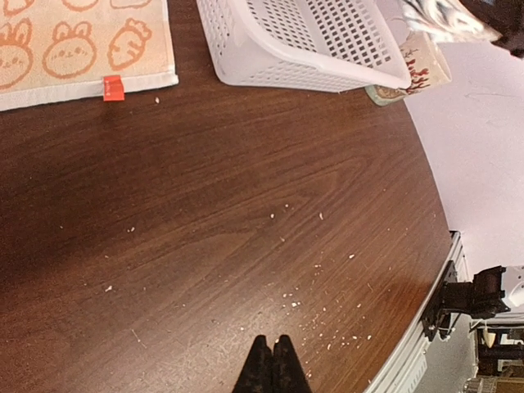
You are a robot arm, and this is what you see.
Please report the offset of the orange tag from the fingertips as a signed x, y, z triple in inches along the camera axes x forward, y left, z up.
(3.0, 4.6, 5.4)
